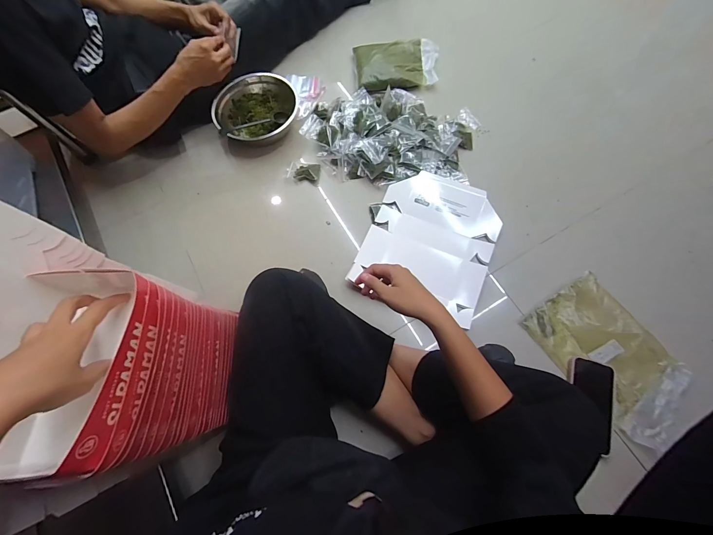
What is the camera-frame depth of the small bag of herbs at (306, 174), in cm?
81.9
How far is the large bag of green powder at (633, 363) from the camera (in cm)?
61.1
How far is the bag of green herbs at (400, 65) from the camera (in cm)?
91.5
